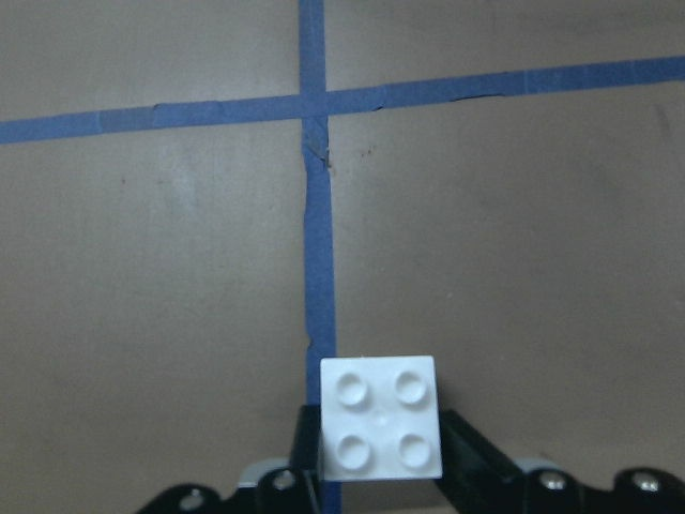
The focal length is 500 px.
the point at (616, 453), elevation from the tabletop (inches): 0.0
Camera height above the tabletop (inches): 6.4
